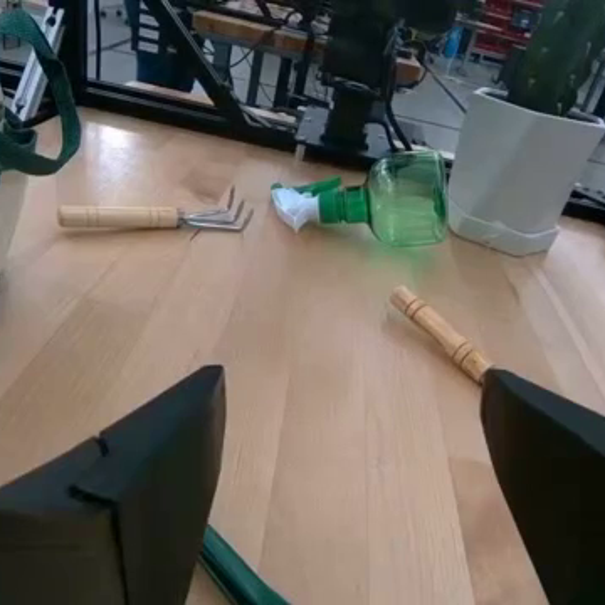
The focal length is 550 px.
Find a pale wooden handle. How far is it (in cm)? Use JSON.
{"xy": [115, 217], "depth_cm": 42.9}
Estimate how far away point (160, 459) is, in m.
0.071
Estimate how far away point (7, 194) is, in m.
0.270
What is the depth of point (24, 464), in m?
0.241
